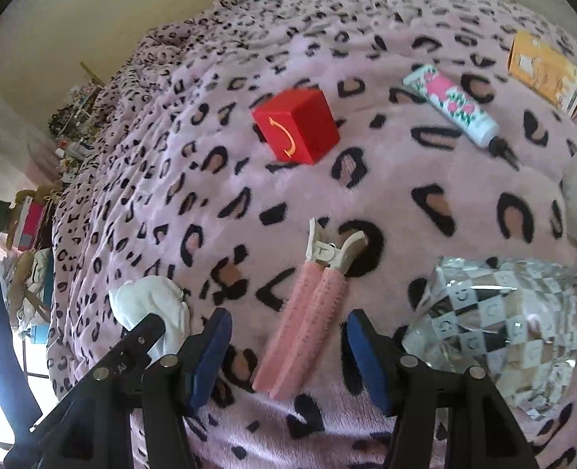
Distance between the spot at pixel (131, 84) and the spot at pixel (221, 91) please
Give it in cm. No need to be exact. 63
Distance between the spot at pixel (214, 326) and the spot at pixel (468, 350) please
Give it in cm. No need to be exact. 11
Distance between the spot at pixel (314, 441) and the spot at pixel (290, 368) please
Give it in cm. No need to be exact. 6
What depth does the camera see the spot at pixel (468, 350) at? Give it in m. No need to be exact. 0.08
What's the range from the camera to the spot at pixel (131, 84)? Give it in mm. 590
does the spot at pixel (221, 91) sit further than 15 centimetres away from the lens yes
